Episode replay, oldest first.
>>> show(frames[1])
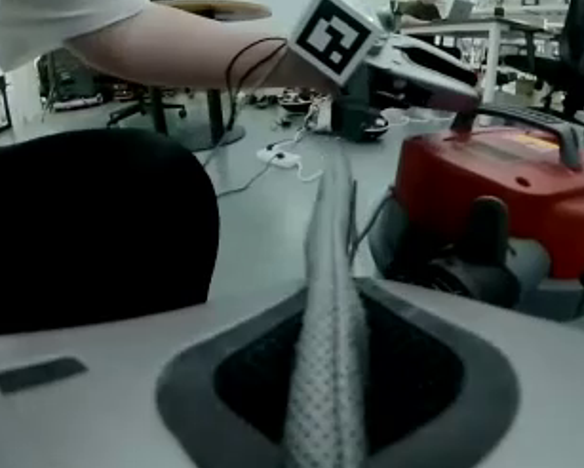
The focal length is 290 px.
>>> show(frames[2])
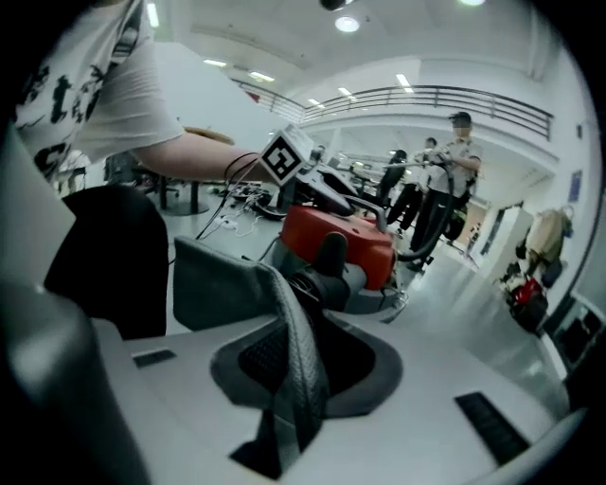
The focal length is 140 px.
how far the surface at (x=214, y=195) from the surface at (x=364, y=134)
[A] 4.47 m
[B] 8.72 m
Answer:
[A] 4.47 m
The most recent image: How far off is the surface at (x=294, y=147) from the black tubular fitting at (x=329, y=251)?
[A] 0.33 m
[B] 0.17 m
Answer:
[B] 0.17 m
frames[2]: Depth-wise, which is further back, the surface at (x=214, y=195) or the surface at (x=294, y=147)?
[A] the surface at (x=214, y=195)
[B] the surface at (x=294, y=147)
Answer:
[A] the surface at (x=214, y=195)
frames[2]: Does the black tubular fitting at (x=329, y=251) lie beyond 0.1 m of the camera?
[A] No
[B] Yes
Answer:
[B] Yes
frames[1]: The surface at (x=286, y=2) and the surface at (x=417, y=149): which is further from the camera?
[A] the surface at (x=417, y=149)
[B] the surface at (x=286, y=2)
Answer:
[B] the surface at (x=286, y=2)
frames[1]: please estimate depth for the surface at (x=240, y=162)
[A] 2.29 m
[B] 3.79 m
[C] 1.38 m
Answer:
[C] 1.38 m
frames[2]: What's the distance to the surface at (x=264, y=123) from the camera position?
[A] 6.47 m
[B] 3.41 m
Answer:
[B] 3.41 m
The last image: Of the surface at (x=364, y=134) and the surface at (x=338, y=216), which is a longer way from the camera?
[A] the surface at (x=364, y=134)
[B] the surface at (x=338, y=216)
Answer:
[A] the surface at (x=364, y=134)
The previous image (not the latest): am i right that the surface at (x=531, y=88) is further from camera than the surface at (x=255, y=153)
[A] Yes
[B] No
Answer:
[A] Yes
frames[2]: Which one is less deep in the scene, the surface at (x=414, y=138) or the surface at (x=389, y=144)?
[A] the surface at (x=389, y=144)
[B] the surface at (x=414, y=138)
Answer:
[B] the surface at (x=414, y=138)
